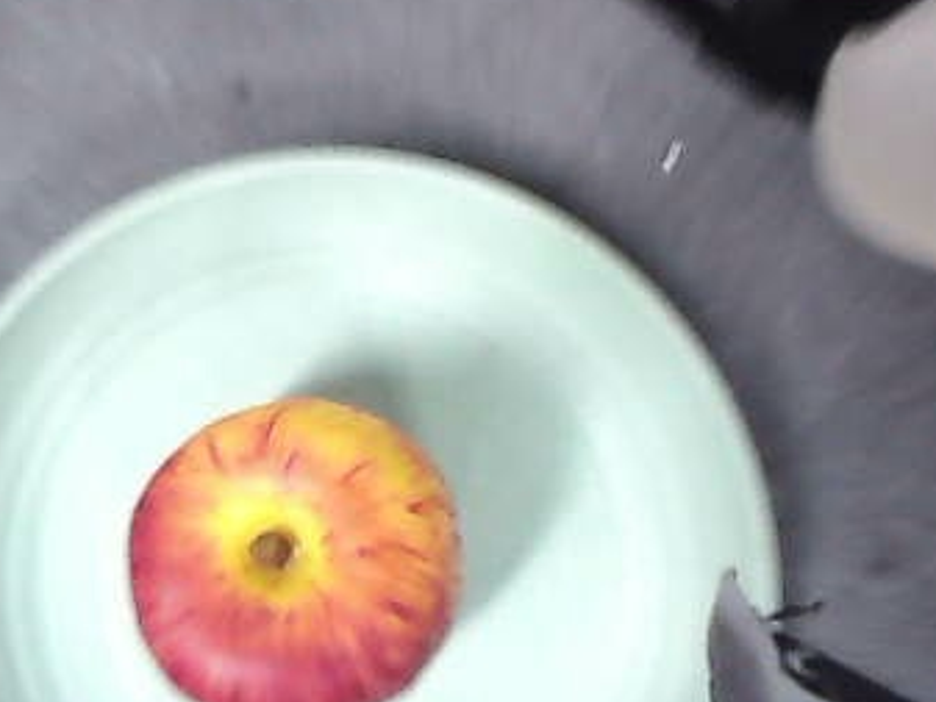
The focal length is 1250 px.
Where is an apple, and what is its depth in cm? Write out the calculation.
Pixel: (295, 534)
Opposite edges: (131, 561), (459, 561)
Span in the image = 459 - 131 = 328 px
Actual span ~ 6.5 cm
Distance from the camera = focal length * actual span / span in the image = 1250 * 6.5 / 328 = 24.8 cm
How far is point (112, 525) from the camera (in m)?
0.305
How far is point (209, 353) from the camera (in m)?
0.308
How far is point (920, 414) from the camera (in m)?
0.300
